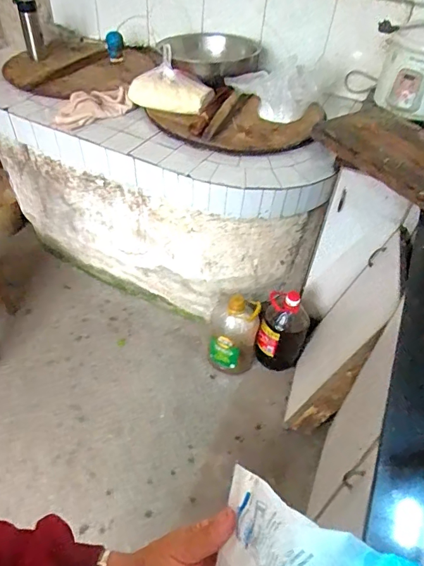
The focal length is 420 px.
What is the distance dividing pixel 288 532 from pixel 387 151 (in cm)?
103.5

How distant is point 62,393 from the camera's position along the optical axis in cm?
147.1

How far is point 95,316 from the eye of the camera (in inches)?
68.38

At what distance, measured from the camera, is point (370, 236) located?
1279 mm

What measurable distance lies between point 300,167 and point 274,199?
6.49 inches

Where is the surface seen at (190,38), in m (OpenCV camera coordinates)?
(-0.075, -0.837, 1.449)

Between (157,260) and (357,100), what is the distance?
935 millimetres

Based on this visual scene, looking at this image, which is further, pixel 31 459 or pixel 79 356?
pixel 79 356

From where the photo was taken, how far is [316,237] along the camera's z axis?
55.46 inches

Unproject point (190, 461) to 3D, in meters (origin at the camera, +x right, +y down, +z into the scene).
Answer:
(-0.070, 0.574, 1.356)

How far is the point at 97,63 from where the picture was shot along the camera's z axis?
61.08 inches

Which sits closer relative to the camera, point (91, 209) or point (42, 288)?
point (91, 209)

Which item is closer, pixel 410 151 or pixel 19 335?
pixel 410 151

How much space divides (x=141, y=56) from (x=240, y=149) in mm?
663

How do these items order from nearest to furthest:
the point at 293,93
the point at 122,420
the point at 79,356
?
the point at 293,93, the point at 122,420, the point at 79,356

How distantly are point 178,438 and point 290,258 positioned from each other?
0.713 metres

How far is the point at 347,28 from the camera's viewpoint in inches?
57.32

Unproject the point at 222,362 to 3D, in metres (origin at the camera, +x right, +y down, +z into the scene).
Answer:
(0.037, 0.283, 1.506)

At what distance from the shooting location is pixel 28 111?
4.528 feet

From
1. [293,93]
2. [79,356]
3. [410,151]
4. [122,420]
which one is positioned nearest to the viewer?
[410,151]

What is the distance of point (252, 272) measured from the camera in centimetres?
144.0

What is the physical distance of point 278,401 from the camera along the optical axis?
1.495 meters

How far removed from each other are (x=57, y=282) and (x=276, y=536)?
67.20 inches
